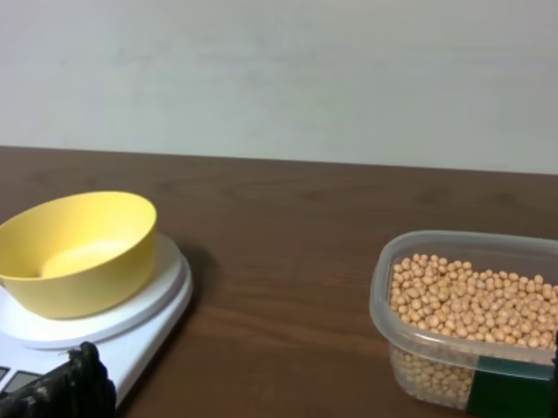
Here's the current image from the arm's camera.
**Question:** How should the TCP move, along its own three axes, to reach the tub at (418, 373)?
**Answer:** right by 5.9 cm / down by 11.9 cm / forward by 13.3 cm

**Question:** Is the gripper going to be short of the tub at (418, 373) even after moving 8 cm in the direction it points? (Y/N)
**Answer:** Y

